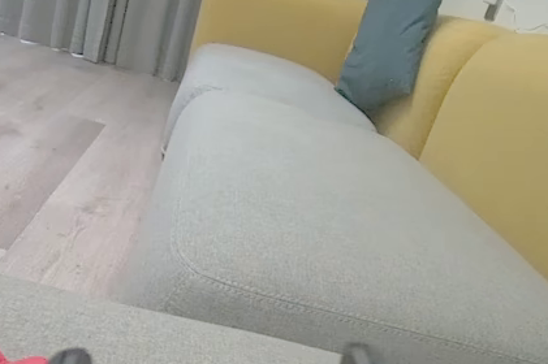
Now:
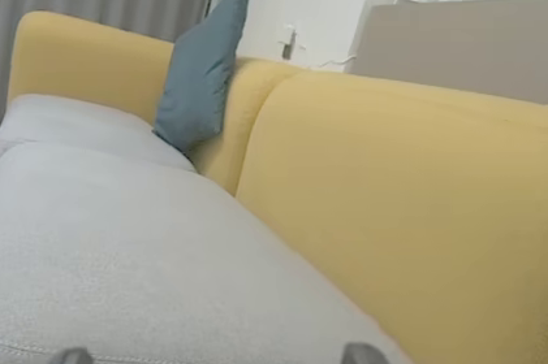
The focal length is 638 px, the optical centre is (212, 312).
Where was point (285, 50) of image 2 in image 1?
[490, 10]
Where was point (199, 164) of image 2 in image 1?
[382, 125]
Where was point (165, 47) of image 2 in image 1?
[358, 2]
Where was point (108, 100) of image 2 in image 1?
[290, 55]
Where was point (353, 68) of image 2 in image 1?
out of view
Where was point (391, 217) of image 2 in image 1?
out of view
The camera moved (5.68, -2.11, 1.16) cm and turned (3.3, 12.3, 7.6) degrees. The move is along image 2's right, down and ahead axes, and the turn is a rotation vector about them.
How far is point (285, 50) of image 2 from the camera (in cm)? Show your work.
Match in image 1: (490, 10)
Lens distortion: too large to triangulate
Depth by eye ≈ 235.9 cm
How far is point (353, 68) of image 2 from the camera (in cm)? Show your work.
Match in image 1: out of view, so can't triangulate
Depth by eye ≈ 187.4 cm
